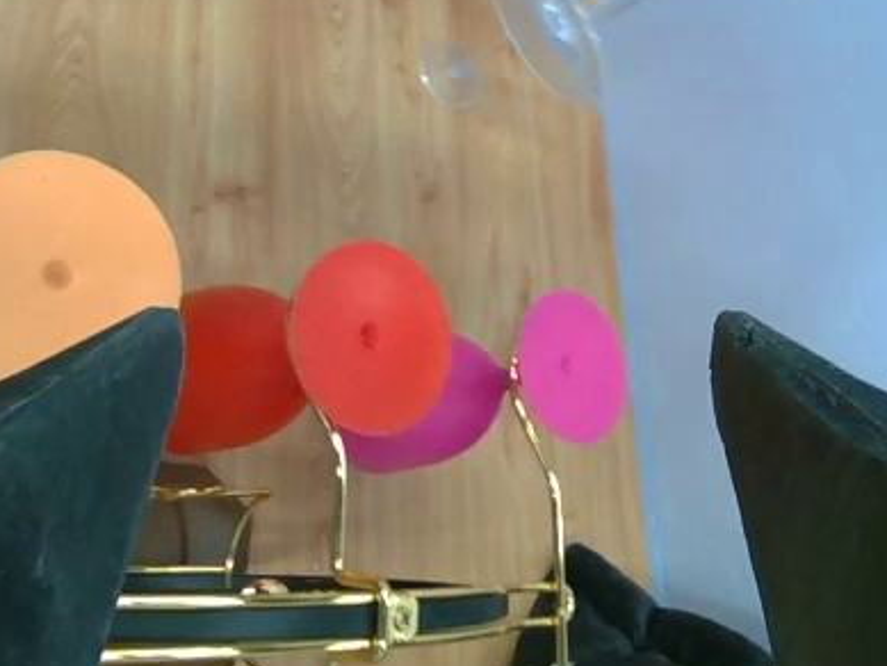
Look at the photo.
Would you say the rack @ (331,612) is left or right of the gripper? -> Should be left.
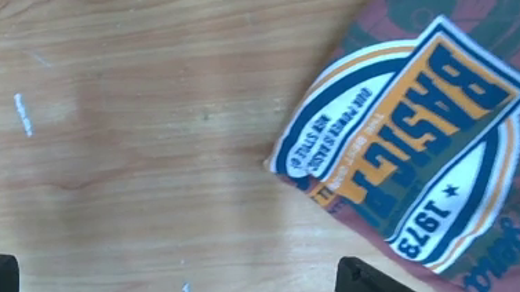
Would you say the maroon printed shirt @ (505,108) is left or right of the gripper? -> Should be right.
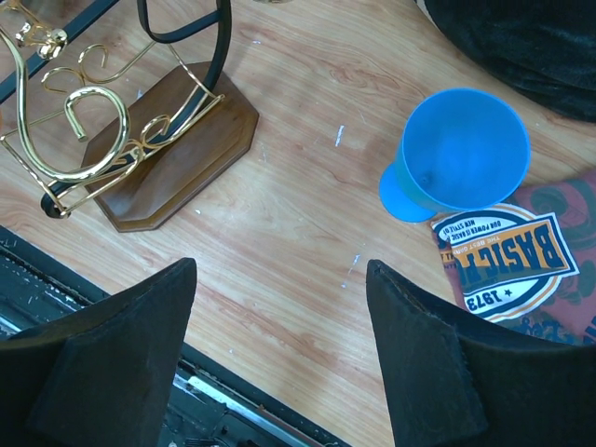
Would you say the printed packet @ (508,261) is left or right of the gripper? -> Should be right.
